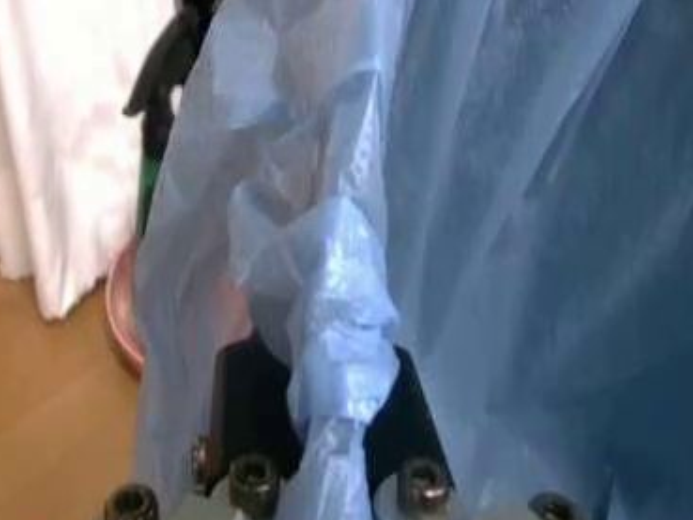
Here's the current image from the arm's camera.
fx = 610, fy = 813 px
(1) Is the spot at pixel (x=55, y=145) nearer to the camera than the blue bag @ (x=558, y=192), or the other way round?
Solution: the blue bag @ (x=558, y=192)
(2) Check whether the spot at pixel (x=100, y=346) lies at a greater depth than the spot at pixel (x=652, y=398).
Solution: yes
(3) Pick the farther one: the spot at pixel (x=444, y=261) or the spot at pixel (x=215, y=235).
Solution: the spot at pixel (x=444, y=261)
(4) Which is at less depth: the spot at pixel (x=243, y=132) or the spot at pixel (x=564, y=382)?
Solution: the spot at pixel (x=243, y=132)
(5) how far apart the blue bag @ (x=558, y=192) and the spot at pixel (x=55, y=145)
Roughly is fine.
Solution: about 463 mm
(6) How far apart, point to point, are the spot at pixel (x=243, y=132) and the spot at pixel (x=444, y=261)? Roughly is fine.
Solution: about 105 mm
